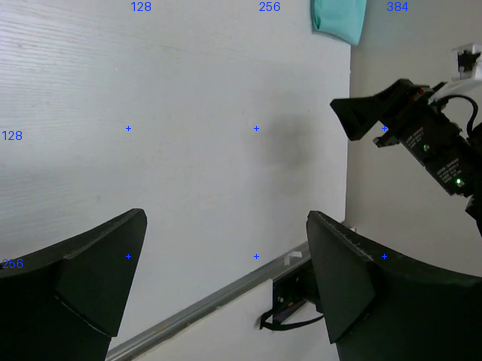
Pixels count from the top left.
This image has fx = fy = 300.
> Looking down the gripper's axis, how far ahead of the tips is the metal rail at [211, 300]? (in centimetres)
8.1 cm
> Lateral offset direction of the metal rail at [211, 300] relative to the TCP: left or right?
left
